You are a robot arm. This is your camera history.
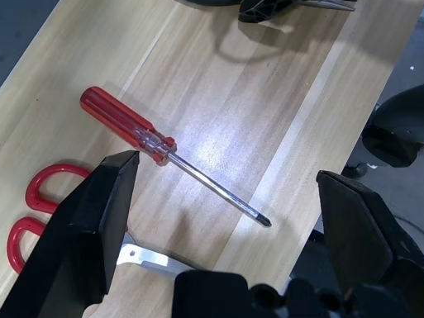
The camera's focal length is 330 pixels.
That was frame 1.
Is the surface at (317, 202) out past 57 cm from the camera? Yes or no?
no
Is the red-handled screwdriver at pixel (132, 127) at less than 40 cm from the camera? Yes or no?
yes
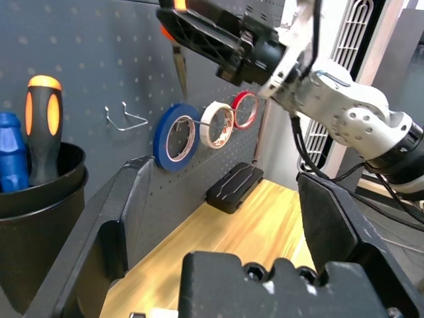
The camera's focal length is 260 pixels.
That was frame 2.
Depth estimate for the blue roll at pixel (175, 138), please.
Depth: 44.6 cm.
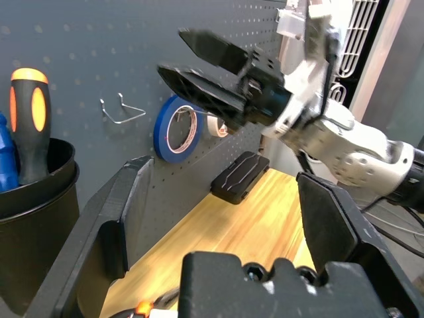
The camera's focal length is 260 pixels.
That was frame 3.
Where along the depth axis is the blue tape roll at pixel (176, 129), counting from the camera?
Somewhere near 43.1 cm.
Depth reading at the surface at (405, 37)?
It's about 105.3 cm away.
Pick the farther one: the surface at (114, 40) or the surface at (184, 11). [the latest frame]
The surface at (184, 11) is the more distant one.
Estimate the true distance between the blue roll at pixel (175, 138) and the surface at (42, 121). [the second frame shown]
I'd say 25.5 cm.
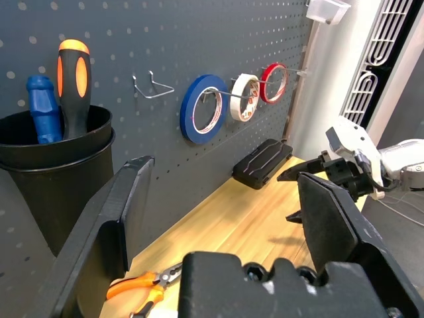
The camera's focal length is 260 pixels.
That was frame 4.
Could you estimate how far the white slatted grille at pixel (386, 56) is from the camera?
I'd say 84.7 cm.
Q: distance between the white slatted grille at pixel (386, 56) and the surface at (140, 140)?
My estimate is 89.2 cm.
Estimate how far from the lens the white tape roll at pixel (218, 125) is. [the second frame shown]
That's 56.5 cm.
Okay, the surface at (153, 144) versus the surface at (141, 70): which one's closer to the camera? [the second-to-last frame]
Closer: the surface at (141, 70)
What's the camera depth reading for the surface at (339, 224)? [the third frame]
It's roughly 8.7 cm from the lens.
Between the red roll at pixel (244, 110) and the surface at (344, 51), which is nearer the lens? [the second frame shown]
Looks like the red roll at pixel (244, 110).
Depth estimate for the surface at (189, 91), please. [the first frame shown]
Depth: 27.9 cm.
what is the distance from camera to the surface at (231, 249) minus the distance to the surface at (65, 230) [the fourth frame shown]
I'd say 27.7 cm.
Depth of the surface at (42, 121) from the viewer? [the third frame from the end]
I'd say 20.0 cm.
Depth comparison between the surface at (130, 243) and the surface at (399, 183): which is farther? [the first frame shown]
The surface at (399, 183) is farther.
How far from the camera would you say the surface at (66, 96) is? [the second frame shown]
The surface at (66, 96) sits about 26.9 cm away.
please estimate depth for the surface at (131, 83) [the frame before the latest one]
Approximately 33.1 cm.
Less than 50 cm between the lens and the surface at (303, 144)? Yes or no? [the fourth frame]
no
